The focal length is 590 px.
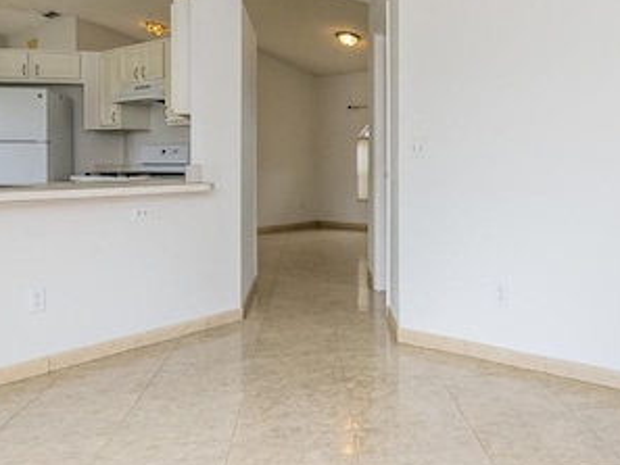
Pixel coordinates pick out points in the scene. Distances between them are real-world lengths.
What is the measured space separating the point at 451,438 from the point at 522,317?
0.94 meters

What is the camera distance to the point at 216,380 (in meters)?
3.02

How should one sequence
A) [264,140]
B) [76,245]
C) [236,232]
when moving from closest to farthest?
[76,245]
[236,232]
[264,140]

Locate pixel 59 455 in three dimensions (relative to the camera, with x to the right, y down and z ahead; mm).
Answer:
(-841, 760, 2338)

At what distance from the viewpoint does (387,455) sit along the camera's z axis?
214 centimetres

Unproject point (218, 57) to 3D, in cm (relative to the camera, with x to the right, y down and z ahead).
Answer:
(-57, -114, 385)

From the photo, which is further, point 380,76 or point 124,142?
point 124,142

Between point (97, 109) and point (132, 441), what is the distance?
476cm

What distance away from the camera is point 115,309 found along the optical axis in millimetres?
3557

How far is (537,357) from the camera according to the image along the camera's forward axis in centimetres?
287

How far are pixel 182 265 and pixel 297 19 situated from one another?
12.6 ft

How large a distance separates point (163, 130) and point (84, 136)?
2.73 feet

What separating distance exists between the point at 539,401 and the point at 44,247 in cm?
251

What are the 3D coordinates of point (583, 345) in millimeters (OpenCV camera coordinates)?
(1311, 539, 2695)

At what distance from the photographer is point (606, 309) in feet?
8.49

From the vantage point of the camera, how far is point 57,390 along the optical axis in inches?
118

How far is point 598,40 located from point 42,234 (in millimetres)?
2880

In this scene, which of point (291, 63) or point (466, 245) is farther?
point (291, 63)

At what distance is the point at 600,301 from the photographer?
2607 millimetres

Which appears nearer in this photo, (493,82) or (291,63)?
(493,82)

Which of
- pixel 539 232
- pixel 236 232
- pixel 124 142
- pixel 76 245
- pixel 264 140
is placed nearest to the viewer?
pixel 539 232

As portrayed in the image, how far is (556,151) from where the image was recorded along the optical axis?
267 cm

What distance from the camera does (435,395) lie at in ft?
8.75
